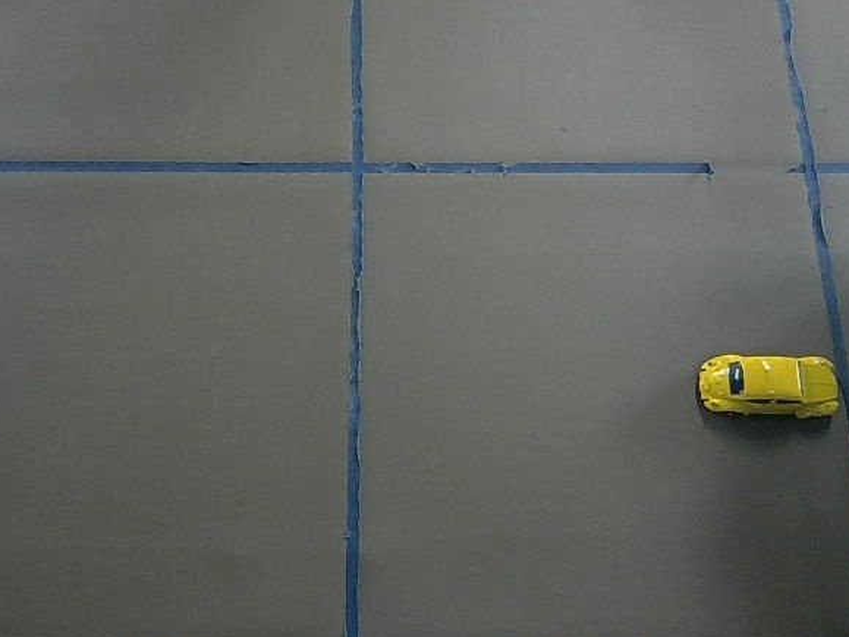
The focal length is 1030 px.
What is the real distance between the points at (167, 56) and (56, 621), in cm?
49.4
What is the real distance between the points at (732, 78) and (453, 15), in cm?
26.1
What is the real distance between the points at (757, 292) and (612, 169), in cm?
16.1
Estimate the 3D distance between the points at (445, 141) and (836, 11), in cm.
39.6
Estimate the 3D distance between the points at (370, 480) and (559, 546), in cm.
15.3
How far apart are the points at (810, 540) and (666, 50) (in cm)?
44.5
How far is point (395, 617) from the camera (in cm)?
76.4
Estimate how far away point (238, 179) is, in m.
0.892
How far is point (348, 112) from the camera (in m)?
0.920
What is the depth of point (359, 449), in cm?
81.1
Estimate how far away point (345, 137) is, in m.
0.907
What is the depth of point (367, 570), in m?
0.776
